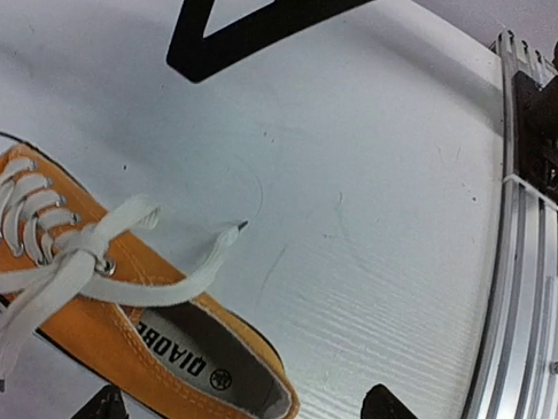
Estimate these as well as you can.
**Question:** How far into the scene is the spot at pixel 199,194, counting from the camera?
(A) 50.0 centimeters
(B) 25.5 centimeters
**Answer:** (B) 25.5 centimeters

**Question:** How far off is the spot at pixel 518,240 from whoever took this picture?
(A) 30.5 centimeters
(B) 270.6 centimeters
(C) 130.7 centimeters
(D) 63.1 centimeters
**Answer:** (A) 30.5 centimeters

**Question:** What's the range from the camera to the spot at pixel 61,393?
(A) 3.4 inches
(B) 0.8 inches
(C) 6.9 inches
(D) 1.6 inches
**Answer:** (C) 6.9 inches

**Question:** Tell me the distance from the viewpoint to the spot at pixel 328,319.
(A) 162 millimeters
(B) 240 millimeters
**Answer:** (B) 240 millimeters

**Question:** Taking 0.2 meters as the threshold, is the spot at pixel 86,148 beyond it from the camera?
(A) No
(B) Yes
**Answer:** (B) Yes

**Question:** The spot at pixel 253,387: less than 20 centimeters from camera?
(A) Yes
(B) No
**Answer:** (A) Yes

